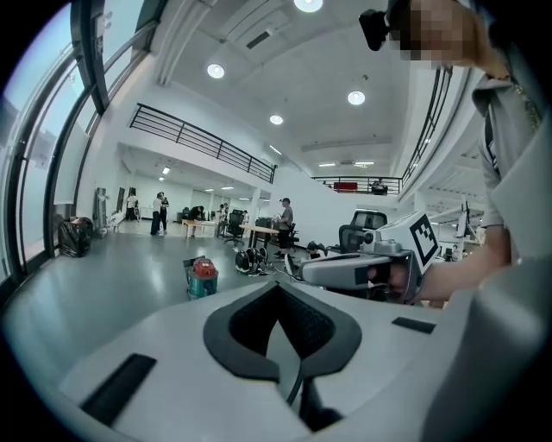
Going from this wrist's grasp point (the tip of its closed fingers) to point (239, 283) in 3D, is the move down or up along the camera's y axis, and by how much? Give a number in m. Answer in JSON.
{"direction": "down", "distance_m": 0.939}

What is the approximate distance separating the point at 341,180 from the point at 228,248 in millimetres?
6306

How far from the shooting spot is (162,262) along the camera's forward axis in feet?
5.852

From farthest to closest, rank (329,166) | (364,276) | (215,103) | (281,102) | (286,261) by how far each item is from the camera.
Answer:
(329,166) → (281,102) → (215,103) → (286,261) → (364,276)

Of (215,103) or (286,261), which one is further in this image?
(215,103)

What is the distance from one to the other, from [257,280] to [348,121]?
6.891 metres

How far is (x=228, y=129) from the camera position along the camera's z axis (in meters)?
4.586

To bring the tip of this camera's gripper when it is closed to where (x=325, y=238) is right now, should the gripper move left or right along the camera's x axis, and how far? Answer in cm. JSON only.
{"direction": "right", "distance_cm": 185.6}

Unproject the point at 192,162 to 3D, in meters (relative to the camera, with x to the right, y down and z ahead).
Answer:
(-2.734, -1.834, 3.660)

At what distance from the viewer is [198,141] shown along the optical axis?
3.770 meters

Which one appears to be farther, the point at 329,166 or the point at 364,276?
the point at 329,166

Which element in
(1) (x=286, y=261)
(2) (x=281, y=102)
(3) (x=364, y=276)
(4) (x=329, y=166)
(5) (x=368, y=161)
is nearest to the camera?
(3) (x=364, y=276)

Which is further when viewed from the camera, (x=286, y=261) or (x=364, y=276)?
(x=286, y=261)

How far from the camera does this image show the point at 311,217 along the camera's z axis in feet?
16.629

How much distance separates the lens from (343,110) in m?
4.049

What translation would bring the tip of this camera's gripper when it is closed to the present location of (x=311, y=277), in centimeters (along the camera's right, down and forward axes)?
(3.1, 1.1, 2.2)

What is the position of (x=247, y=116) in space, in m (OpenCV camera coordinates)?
(-1.268, -4.444, 4.779)

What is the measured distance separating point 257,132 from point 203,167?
11.112 feet

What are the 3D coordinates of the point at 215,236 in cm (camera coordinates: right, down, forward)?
(-242.4, 73.3, 488.1)

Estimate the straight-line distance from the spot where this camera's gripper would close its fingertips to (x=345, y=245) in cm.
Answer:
125.7

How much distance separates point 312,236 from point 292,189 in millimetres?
2240

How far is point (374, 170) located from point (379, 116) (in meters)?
4.272

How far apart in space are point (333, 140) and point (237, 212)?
245.88 inches

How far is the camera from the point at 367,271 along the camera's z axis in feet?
0.370

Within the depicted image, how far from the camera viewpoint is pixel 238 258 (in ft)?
6.967

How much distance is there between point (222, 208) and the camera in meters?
5.462

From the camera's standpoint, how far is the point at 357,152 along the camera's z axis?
255.75 inches
